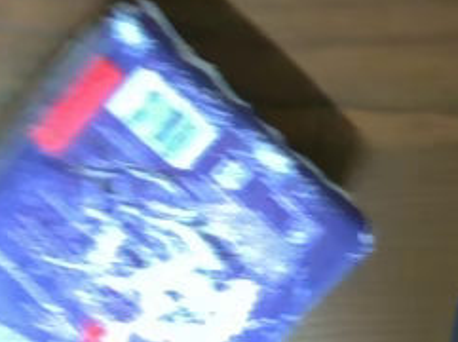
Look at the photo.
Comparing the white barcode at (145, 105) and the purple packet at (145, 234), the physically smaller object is the white barcode.
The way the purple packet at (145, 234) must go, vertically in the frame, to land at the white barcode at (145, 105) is up.
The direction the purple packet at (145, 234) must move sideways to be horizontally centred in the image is right.
